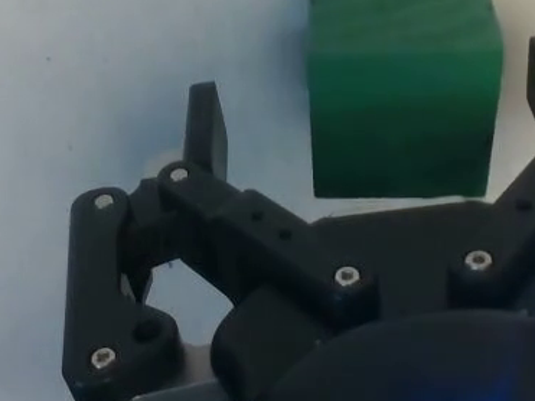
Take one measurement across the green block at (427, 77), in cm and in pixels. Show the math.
Real span ~ 4.6 cm
Endpoints: (307, 77), (501, 77)
Span in the image = 501 - 307 = 194 px
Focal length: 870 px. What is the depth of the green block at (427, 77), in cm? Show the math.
Depth = focal length * real span / span in the image = 870 * 4.6 / 194 = 20.6 cm
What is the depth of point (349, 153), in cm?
23.0
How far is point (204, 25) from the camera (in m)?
0.273
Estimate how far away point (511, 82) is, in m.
0.280
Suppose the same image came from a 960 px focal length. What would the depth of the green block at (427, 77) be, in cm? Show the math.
Depth = focal length * real span / span in the image = 960 * 4.6 / 194 = 22.8 cm
